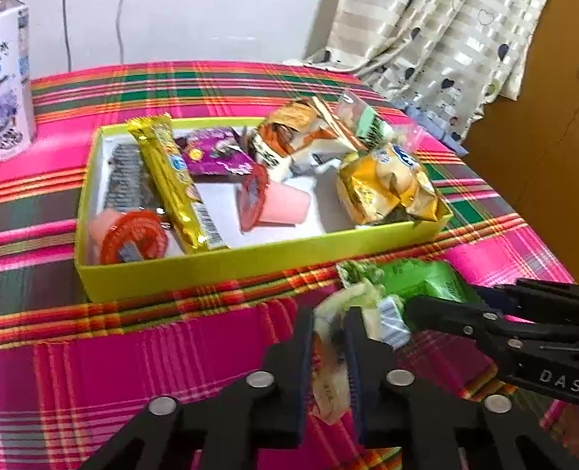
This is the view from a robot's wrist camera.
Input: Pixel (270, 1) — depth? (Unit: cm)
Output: 59.5 centimetres
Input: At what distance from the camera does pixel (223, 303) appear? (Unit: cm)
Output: 18.3 centimetres
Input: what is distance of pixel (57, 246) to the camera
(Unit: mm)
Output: 179 millimetres
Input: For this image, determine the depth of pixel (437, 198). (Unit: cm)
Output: 22.0 centimetres
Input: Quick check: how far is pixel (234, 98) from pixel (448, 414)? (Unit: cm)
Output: 42.0 centimetres
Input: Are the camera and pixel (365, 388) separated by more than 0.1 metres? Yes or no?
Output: No
